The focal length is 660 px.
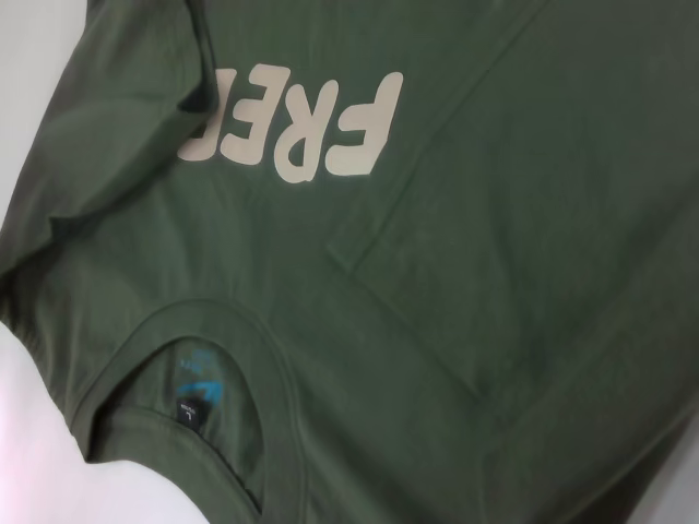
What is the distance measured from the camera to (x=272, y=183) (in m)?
0.330

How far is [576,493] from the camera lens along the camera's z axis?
0.686 ft

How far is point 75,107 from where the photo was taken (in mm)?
461

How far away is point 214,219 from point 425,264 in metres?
0.142

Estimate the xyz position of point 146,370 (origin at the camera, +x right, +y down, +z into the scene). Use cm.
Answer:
(-11.5, 5.8, 36.6)

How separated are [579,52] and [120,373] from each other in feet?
0.949

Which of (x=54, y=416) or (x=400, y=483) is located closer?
(x=400, y=483)

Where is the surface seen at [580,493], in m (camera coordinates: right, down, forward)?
(0.070, 0.071, 0.209)

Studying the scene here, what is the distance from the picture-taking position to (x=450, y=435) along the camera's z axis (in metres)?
0.237

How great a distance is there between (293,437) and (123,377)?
13.7 cm

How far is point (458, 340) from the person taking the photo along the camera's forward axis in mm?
243

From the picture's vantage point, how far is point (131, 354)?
1.229ft

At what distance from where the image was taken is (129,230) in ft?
1.326

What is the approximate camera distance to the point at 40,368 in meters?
0.440

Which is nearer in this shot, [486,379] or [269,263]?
[486,379]

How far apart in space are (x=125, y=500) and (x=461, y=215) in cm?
24.4

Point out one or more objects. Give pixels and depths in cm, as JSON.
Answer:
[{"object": "small dark label", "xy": [191, 413], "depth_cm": 33.3}]

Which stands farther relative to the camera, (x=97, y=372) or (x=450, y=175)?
(x=97, y=372)
